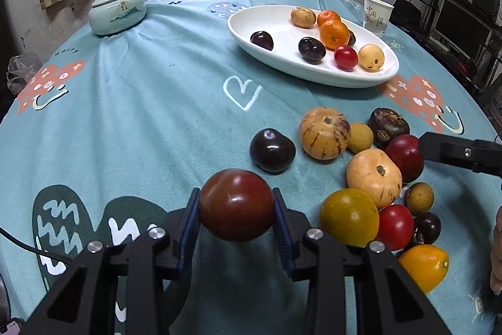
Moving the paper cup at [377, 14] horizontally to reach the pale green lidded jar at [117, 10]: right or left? left
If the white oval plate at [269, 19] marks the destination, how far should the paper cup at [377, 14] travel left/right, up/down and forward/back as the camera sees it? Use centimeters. 24.0 cm left; 5.5 cm down; 0.9 cm forward
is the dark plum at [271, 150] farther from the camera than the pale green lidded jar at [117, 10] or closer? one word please closer
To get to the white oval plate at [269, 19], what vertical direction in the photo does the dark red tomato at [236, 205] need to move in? up
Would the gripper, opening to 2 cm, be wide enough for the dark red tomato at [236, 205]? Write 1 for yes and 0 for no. 0
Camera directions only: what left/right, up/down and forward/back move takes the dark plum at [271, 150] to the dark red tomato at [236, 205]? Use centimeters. 2.4 cm left; 2.1 cm down; 5.3 cm back
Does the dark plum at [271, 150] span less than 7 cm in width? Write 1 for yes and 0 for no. 1
